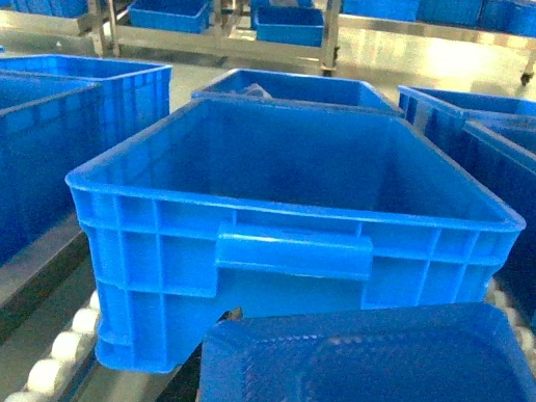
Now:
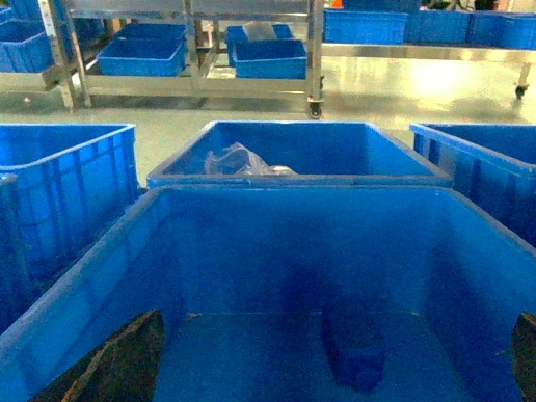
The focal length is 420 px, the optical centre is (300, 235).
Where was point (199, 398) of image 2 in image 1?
hidden
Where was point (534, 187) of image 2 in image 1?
[462, 124]
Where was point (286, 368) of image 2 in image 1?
hidden
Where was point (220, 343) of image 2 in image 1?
hidden
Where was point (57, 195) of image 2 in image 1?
[119, 107]
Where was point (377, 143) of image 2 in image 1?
[366, 96]
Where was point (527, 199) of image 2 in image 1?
[458, 134]
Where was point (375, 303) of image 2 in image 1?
[343, 198]
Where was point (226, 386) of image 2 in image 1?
hidden
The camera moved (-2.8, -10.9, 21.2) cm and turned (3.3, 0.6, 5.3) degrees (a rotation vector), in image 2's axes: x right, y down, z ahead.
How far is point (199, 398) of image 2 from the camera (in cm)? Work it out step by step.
Same point in image 1: hidden, so can't triangulate
Depth ≈ 38.0 cm
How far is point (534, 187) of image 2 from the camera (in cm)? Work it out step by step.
Same point in image 1: (462, 124)
Lens distortion: small
Corrected for the turn = (462, 124) rotated by (-3.3, -0.6, -5.3) degrees = (445, 136)
Disparity in x = 445 − 534 = -89 px
Pixels from centre = 445 − 300 = 145 px
Depth = (focal length × move right − pixels from centre × move ahead) / disparity = (420 × (-2.8) − 145 × 21.2) / (-89) = (-1176 − 3074) / (-89) = -4250 / (-89) = 47.8 cm
